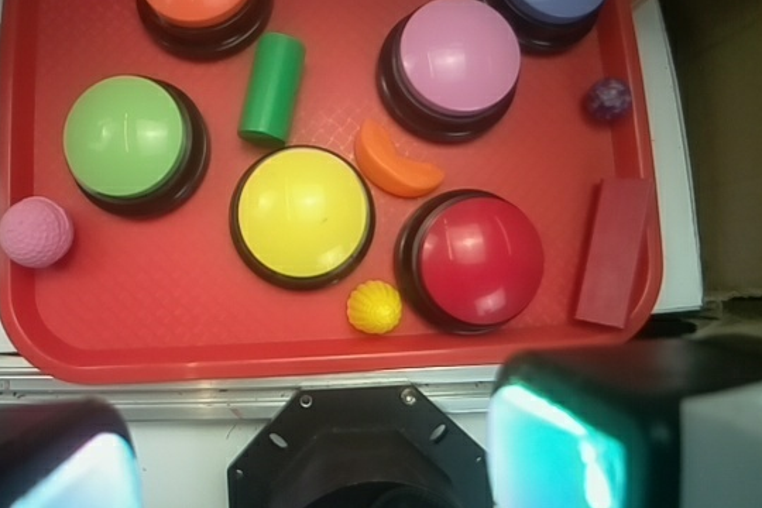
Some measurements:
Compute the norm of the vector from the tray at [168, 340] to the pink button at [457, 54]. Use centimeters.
23.9cm
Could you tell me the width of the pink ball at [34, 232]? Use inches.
1.7in
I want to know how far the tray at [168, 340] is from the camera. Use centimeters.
28.4cm
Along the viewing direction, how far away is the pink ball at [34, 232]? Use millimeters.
259mm
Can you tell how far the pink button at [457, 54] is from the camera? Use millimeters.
258mm
